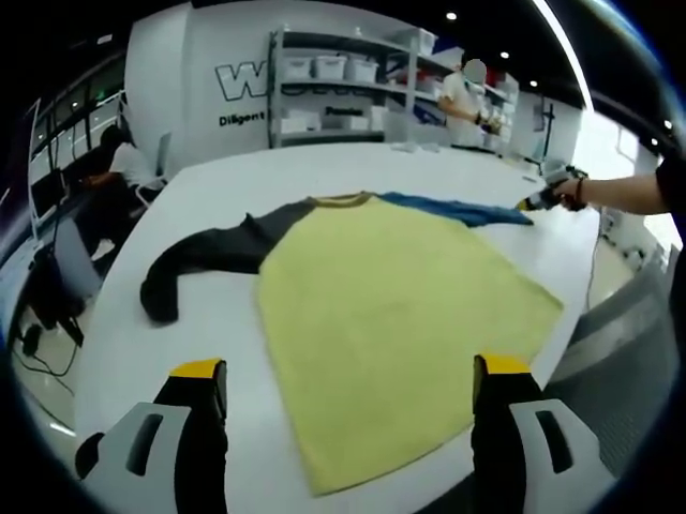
Which is the more faraway one, pixel (270, 93) or pixel (434, 428)? Answer: Pixel (270, 93) is the more distant one.
Work out how far pixel (434, 428) is from pixel (270, 93). Report lengths in centimetres. Answer: Estimated: 282.1 cm.
So how far is pixel (282, 229) from pixel (479, 186) in centimetres? Answer: They're about 64.8 cm apart.
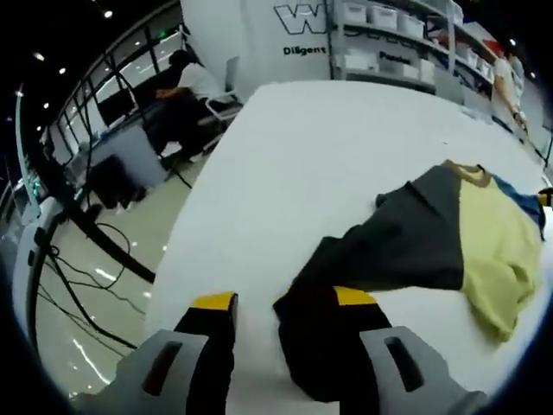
Which is the more faraway one, pixel (288, 207) or pixel (252, 85)? Answer: Pixel (252, 85) is the more distant one.
Work out how far pixel (407, 77) is from pixel (252, 85). Report lengths in centimetres. Answer: Estimated: 191.5 cm.
So how far is pixel (131, 141) from pixel (278, 250) in centimetres? Answer: They're about 184.0 cm apart.
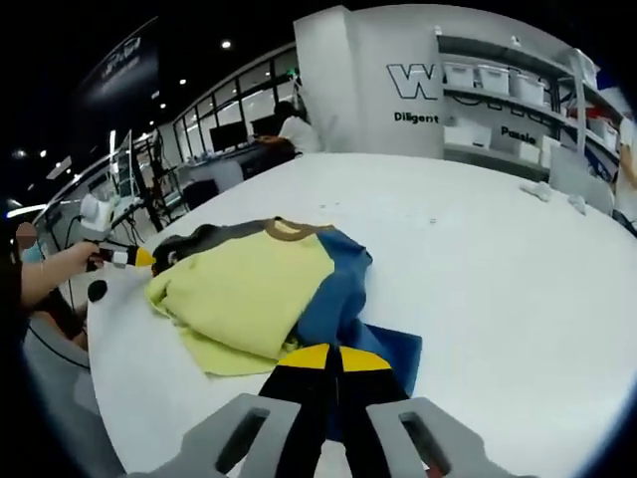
Work out how far pixel (479, 349) is from pixel (305, 147). Report lengths in centimetres. Answer: Estimated: 217.9 cm.
So how far is pixel (338, 80) from pixel (280, 86) in centimetres? Answer: They're about 164.2 cm apart.
